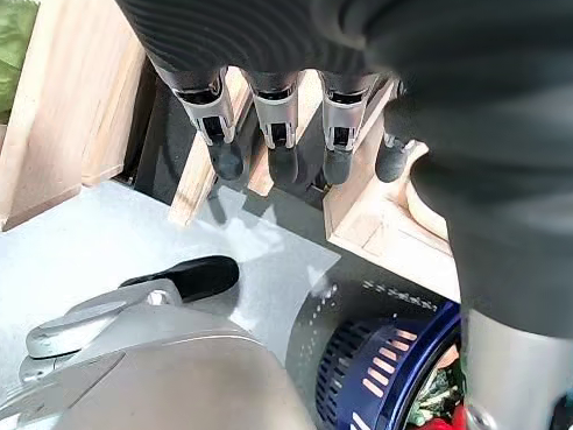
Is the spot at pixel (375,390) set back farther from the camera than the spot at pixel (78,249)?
nope
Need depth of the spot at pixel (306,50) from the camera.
7.5 centimetres
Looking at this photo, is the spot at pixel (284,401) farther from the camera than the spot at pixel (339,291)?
nope
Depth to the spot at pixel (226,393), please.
13.9 centimetres
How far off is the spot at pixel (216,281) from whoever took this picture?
59.0 centimetres
